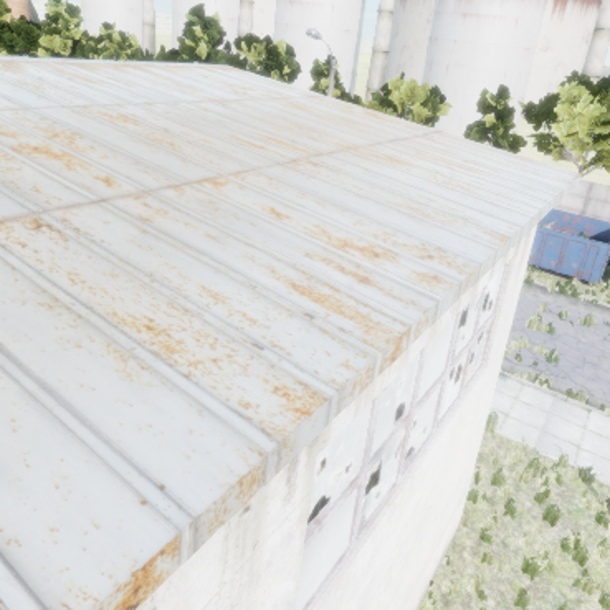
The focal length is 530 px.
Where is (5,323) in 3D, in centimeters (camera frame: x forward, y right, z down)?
(286, -157, 7)

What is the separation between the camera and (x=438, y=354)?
1105cm

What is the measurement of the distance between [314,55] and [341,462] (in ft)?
231

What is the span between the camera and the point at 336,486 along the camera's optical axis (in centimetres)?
1114

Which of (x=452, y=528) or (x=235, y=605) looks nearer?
(x=235, y=605)

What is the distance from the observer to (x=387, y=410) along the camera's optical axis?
12.3m

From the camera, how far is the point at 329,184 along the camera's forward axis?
5.87 m

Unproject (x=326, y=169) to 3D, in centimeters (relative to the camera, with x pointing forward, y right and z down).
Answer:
(635, 27, -170)

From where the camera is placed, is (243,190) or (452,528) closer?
(243,190)

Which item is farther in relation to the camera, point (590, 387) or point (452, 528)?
point (590, 387)

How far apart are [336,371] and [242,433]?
2.36ft

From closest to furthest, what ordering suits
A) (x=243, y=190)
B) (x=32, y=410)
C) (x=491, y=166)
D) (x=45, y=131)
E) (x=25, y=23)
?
(x=32, y=410)
(x=243, y=190)
(x=45, y=131)
(x=491, y=166)
(x=25, y=23)

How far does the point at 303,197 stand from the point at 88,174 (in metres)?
2.05

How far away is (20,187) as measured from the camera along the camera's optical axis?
4303 mm

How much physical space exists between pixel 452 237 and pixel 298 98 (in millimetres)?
6502

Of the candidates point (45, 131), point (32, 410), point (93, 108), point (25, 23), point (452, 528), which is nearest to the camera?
point (32, 410)

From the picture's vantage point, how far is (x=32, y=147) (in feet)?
16.8

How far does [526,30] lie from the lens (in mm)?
56533

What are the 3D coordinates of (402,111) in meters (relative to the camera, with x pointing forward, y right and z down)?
(40.02, 7.77, -15.48)

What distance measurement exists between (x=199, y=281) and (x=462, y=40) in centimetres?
6508

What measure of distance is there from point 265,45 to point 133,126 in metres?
41.7

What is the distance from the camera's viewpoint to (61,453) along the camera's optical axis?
226 cm

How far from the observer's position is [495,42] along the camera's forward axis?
56.5 m
